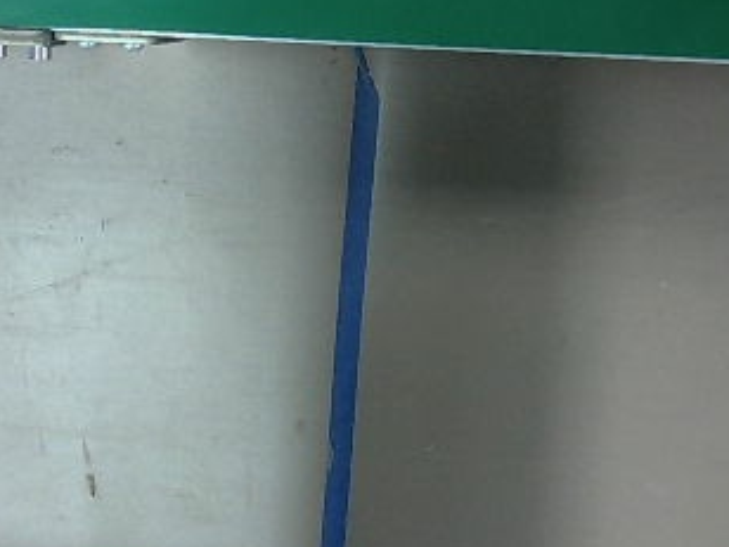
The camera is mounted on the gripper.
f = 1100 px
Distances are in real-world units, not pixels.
### Distance of point 34,133 relative to point 261,320? Roughly is fine.
12 cm

### How far is point 226,462 to point 427,313? Roughly is fine.
10 cm

### Work out how far point 226,462 is from the camera's viewpoint. Roughly is fine.
46 cm

### Out of point 263,8 and point 289,204, which one is the farther away?
point 289,204

### Point 427,313 is how far from the camera? Roughly is fine.
45 cm

### Does point 34,133 fall at a range of less than 30 cm from the camera? Reply YES or NO.
NO

### Tell me if point 379,192 is beyond 90 cm from the camera. Reply YES or NO.
NO

### Looking at this photo, what's the depth of point 261,320? Roughly is fine.
45 cm

